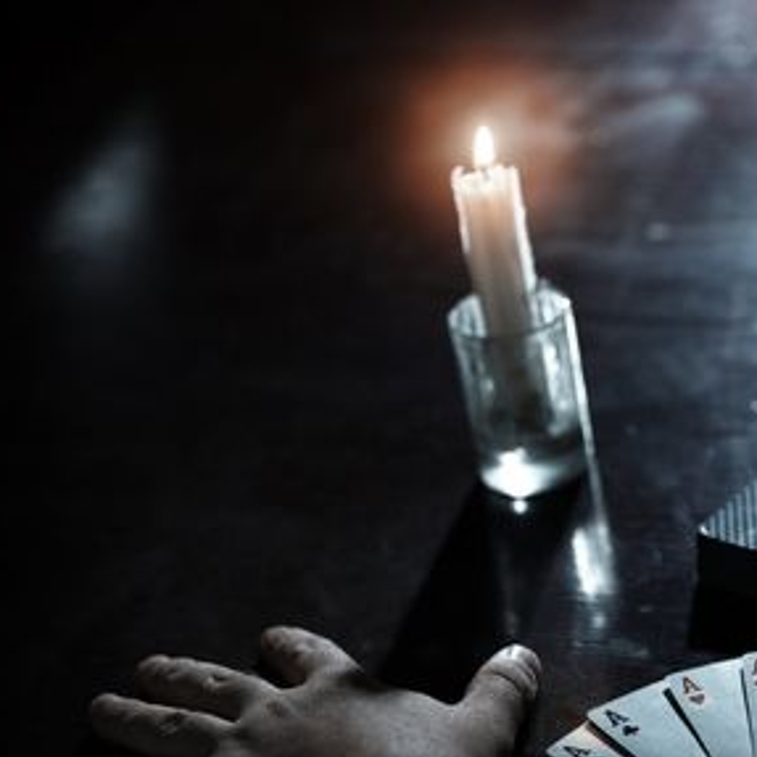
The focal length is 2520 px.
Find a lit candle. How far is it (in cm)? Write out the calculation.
Pixel: (494, 238)
Edge pixels: (478, 130), (510, 331)
Apparent span = √((510 − 478)² + (331 − 130)²) = 204 px
True span ≈ 8.1 cm
Depth = focal length × true span ÷ apparent span = 2520 × 8.1 ÷ 204 = 100.1 cm
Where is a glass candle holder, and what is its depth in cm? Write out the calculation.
Pixel: (523, 396)
Edge pixels: (476, 296), (539, 491)
Apparent span = √((539 − 476)² + (491 − 296)²) = 205 px
True span ≈ 8.5 cm
Depth = focal length × true span ÷ apparent span = 2520 × 8.5 ÷ 205 = 104.5 cm
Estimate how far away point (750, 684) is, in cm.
91.3
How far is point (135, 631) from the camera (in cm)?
101.4
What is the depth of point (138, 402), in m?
1.187
